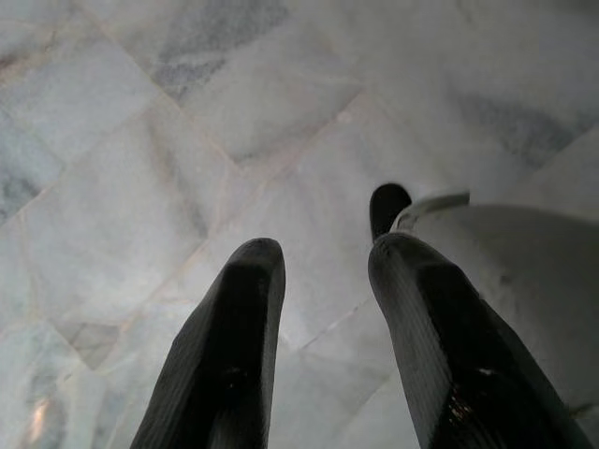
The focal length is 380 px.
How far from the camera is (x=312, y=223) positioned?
2.092ft

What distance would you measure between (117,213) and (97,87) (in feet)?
0.769

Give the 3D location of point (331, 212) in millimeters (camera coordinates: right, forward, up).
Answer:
(51, 633, 17)

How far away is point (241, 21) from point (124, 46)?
0.222m

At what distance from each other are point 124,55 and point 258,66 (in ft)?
0.824

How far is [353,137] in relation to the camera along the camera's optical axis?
24.67 inches

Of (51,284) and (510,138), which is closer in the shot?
(510,138)

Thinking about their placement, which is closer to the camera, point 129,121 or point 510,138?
point 510,138

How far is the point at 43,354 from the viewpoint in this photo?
2.336 ft

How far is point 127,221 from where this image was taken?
68.3 centimetres

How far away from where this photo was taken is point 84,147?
0.694 metres

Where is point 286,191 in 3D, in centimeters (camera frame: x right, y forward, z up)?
(-2.5, 64.2, 5.4)

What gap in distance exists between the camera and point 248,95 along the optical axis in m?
0.650

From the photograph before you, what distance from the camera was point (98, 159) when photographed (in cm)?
69.0

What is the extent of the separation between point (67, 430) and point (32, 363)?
0.144 m

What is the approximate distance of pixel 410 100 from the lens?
0.614 meters

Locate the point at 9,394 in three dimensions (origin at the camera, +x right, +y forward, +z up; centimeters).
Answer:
(-55.9, 72.3, -32.9)

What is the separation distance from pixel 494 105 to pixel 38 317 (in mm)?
893

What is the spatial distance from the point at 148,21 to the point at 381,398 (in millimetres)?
773

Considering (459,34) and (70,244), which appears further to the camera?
(70,244)

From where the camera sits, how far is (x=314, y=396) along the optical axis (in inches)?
25.51
